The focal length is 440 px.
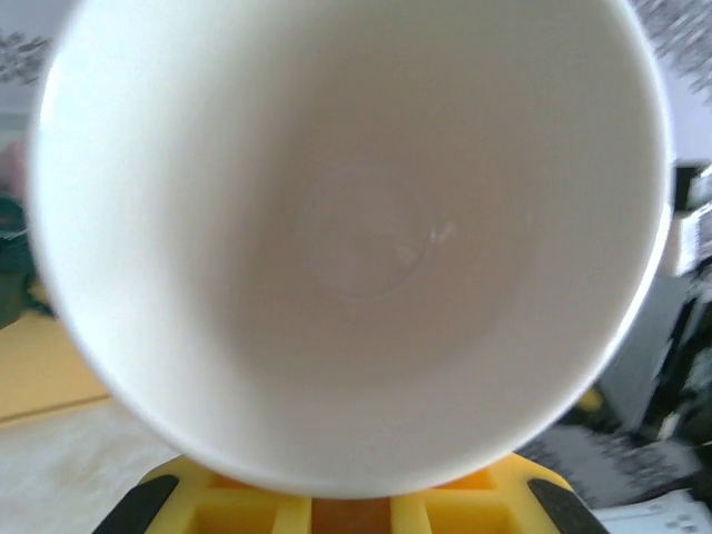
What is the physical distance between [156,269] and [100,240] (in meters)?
0.012

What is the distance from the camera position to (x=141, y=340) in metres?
0.063

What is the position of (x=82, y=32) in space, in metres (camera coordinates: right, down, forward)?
(-0.035, -0.031, 0.057)

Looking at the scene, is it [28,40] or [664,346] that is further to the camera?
[28,40]

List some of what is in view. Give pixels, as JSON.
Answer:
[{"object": "mug", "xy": [356, 234]}]

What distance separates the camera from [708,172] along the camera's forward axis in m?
0.195

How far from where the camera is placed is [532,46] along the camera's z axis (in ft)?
0.222

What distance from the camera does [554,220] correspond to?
0.074m

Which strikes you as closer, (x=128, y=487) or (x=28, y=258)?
(x=28, y=258)

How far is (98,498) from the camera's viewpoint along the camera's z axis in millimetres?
365

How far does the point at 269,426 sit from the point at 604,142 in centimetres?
6.4

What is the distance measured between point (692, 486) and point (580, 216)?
1.763ft

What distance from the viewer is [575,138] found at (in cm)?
6.9

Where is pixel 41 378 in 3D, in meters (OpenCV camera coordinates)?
(-0.278, 0.098, 0.393)

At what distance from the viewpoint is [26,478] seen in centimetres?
34.3

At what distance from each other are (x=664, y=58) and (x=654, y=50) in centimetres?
1.5

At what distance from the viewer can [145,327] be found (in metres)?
0.065

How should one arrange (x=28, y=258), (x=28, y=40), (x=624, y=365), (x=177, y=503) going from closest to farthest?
(x=177, y=503) < (x=624, y=365) < (x=28, y=258) < (x=28, y=40)
